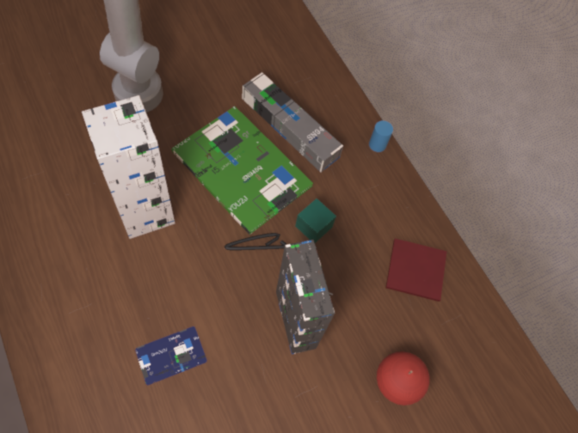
How far away from the viewer does the card at (170, 355) sit (cm)?
About 79.1 cm.
If you measured from the camera, how much farther would the cylinder at (380, 136) be than the box at (131, 164) (cm)?
by 23.0 cm
Depth estimate for the spot at (424, 392), please. Answer in cm.
About 75.2 cm.
From this vantage point, how far off is the spot at (470, 21) (cm)?
About 208.4 cm.
Measure how far the cylinder at (380, 136) and the card at (170, 355) are from each other. Answer in cm.
Roughly 46.1 cm.
distance from camera to the spot at (156, 348) (cm)?
Around 79.3 cm.
Which is more close to camera, the spot at (159, 344) or the spot at (329, 87)?
Looks like the spot at (159, 344).
